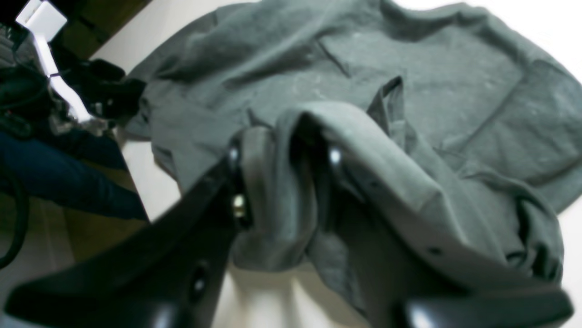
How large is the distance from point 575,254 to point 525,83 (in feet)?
0.43

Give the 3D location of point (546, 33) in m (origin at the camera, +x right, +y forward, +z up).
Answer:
(0.218, 0.209, 0.112)

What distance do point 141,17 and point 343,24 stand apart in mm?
316

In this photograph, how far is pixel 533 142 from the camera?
187 millimetres

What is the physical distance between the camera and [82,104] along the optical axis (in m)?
0.25

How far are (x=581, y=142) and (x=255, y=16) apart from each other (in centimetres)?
30.3

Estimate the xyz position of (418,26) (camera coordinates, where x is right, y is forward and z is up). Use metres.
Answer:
(0.121, 0.237, 0.132)

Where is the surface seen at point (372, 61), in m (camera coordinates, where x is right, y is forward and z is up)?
(0.079, 0.245, 0.101)

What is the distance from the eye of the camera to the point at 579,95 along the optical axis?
0.599ft

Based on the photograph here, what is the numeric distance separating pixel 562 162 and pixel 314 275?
206mm

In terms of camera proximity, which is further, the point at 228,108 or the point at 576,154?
the point at 228,108

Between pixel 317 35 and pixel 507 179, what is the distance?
0.21 metres

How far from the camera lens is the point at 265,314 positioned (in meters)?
0.22

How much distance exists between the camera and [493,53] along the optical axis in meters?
0.22

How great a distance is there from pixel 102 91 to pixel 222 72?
126 millimetres

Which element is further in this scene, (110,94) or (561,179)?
(110,94)

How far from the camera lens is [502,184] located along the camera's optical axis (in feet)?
0.61

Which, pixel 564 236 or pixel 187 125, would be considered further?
pixel 187 125

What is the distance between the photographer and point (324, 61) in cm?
25.9

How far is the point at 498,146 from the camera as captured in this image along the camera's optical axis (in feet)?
0.64

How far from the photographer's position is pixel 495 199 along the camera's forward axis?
18.7cm
